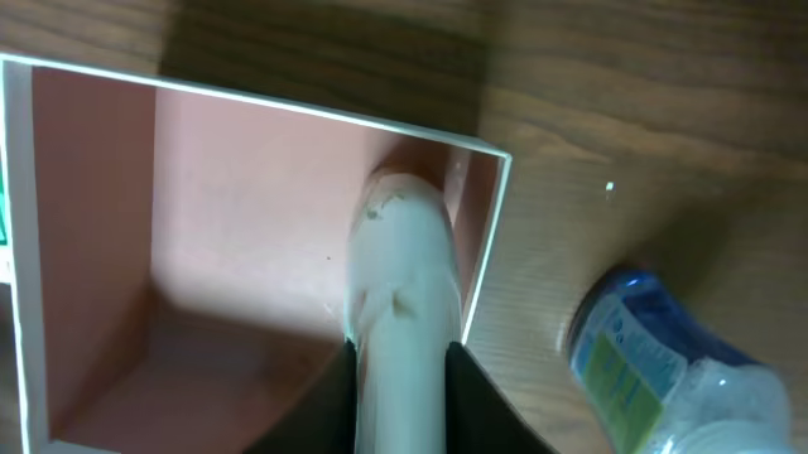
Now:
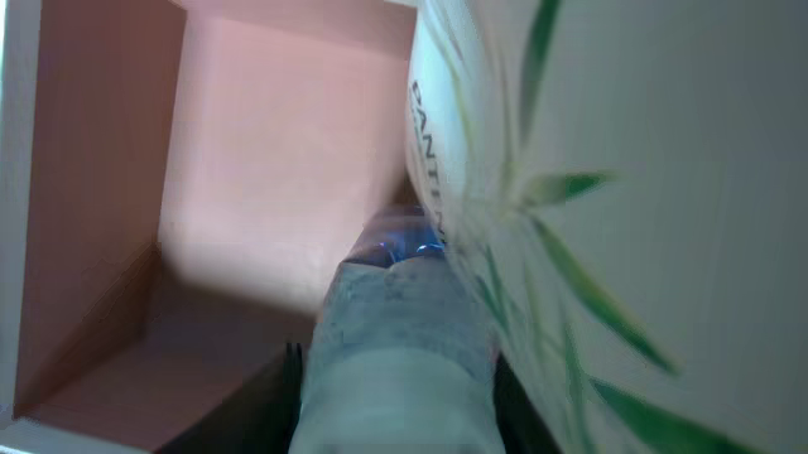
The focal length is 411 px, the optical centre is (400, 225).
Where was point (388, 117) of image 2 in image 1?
[342, 166]
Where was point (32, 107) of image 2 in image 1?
[38, 209]
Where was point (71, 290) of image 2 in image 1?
[83, 336]
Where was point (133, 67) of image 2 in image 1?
[114, 145]
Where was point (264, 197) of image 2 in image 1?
[240, 236]
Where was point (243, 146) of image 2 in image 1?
[217, 194]
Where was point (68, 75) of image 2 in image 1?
[63, 173]
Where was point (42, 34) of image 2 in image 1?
[40, 151]
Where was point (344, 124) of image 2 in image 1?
[304, 172]
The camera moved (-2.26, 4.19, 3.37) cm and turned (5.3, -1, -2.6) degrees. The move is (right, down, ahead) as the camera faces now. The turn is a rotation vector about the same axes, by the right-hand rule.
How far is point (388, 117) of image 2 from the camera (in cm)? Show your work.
In image 1: (342, 166)
Lens distortion: small
With the camera's turn undone = (342, 166) rotated by (-5.3, 1, 2.6) degrees = (352, 202)
Parallax in y = 202 - 117 = 85 px
Pixels from centre = 202 - 225 = -23 px
Depth = (focal length * move down - pixels from centre * move ahead) / parallax = (411 * 4.19 - (-23) * 3.37) / 85 = (1722.09 - (-77.51)) / 85 = 1799.6 / 85 = 21.2 cm
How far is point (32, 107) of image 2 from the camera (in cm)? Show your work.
In image 1: (38, 209)
Lens distortion: small
With the camera's turn undone = (38, 209) rotated by (-5.3, 1, 2.6) degrees = (51, 231)
Parallax in y = 231 - 107 = 124 px
Pixels from centre = 231 - 225 = 6 px
Depth = (focal length * move down - pixels from centre * move ahead) / parallax = (411 * 4.19 - 6 * 3.37) / 124 = (1722.09 - 20.22) / 124 = 1701.87 / 124 = 13.7 cm
